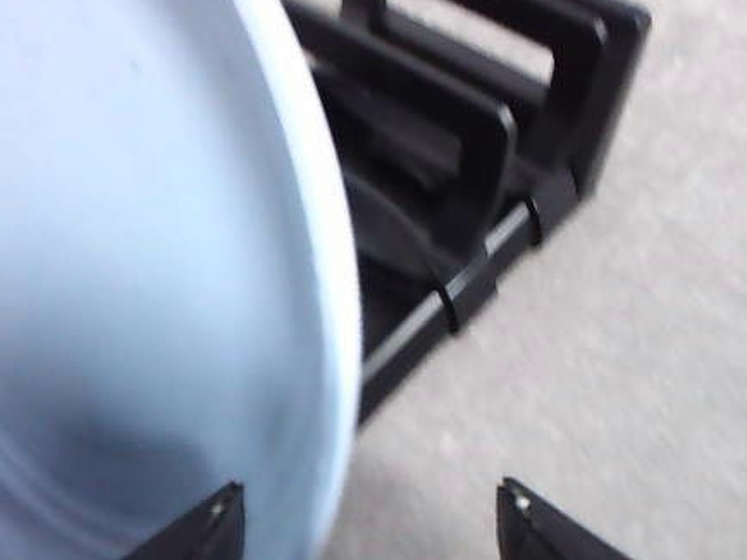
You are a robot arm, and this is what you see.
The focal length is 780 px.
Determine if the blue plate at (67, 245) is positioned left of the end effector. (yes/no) yes
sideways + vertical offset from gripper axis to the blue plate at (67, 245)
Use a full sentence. The in-plane displacement from the gripper axis to the blue plate at (67, 245) amounts to 67 mm to the left and 32 mm up.
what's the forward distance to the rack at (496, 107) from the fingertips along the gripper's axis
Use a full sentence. The axial distance from the jaws to the rack at (496, 107) is 118 mm.
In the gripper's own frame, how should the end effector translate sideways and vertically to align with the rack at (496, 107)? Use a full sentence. The alignment correction needed for the rack at (496, 107) in the end effector's frame is 36 mm to the right and 58 mm up.
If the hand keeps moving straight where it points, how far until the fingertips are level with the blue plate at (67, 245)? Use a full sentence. Counting only the direction the gripper points, the blue plate at (67, 245) is ahead of the jaw tips by 57 mm.
